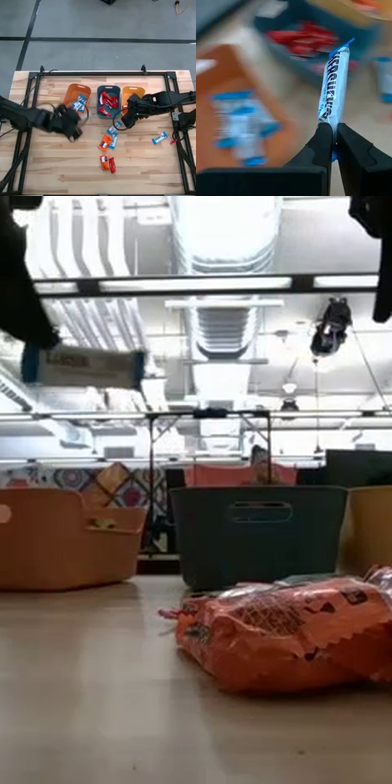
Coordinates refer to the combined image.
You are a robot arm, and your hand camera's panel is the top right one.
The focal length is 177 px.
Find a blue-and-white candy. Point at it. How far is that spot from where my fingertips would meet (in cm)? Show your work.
Where the fingertips would meet: at (334, 130), depth ≈ 11.0 cm
Blue-and-white candy: at (333, 82), depth ≈ 11.2 cm
Ahead = object depth - fingertip depth = 11.2 - 11.0 = 0.2 cm
Right of the fingertips ≈ 0.0 cm
Down from the fingertips ≈ -3.0 cm
Straight-line distance = √(ahead² + right² + down²) = √(0.2² + 0.0² + (-3.0)²) = 3.0 cm
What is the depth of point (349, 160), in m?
0.07
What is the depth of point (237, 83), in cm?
31.9
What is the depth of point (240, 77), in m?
0.32
